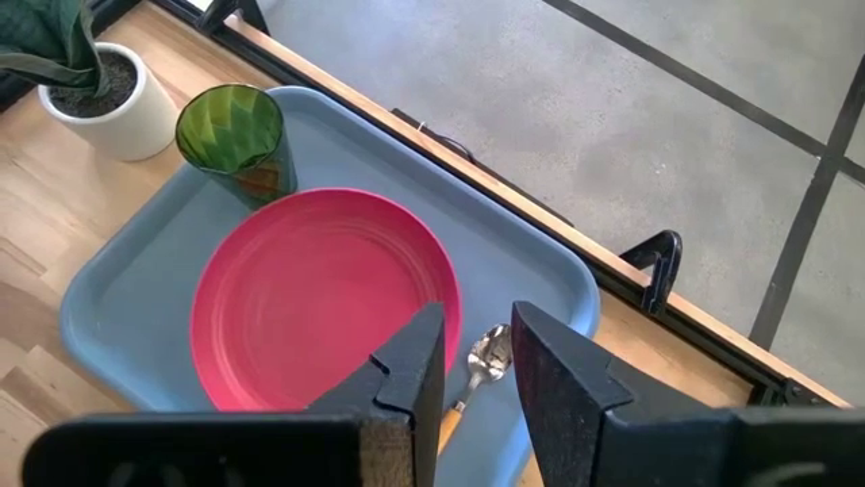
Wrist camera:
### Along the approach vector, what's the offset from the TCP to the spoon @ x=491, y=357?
10.6 in

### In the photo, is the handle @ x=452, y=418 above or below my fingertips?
below

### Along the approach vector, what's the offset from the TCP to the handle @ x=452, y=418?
9.5 in

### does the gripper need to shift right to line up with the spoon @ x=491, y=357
yes

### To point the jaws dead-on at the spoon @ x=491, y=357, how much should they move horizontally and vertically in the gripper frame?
1.6 in right / 7.8 in down

